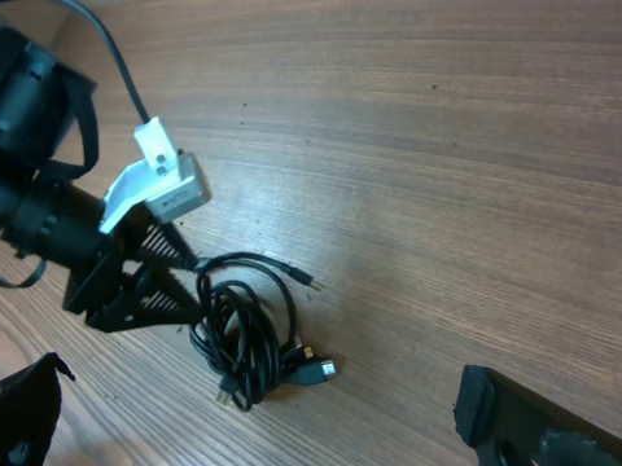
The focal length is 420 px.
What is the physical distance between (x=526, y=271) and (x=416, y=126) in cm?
17.3

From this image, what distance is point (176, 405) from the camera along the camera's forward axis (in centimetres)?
41.5

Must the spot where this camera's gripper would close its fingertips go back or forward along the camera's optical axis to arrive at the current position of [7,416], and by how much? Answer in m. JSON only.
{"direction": "back", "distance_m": 0.025}

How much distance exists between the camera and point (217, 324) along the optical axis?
1.285 ft

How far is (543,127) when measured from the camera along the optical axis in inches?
15.15

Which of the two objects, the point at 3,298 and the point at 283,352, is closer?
the point at 283,352

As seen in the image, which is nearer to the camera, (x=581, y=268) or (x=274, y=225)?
(x=581, y=268)

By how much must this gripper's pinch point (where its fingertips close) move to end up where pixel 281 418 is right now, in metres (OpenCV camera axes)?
(-0.016, 0.131, 0.278)

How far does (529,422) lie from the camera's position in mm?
78

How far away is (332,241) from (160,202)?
0.19 m

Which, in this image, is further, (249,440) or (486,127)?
(486,127)

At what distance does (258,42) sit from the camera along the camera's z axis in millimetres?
575

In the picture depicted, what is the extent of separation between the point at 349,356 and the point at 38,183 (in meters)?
0.28

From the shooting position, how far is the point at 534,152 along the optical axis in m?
0.38

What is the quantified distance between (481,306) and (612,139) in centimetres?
17.0

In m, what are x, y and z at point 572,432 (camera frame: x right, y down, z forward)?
(0.040, 0.031, 0.069)

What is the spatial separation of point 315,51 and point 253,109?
0.10 m

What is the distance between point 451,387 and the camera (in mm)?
335

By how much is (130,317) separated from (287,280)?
0.17m

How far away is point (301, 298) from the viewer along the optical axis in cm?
40.9

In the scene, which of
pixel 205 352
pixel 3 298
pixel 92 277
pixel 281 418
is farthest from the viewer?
pixel 3 298

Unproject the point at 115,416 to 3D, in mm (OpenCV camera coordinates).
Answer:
(-213, 201, 437)

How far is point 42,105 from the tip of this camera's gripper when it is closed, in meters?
0.22

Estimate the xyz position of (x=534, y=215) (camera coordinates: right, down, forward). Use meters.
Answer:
(0.180, -0.014, 0.360)

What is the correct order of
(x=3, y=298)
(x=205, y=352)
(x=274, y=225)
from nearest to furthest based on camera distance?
(x=205, y=352) → (x=274, y=225) → (x=3, y=298)

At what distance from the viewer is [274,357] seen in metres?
0.36

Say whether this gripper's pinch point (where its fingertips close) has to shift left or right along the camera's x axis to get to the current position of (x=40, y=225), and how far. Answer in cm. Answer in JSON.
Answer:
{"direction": "left", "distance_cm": 16.0}
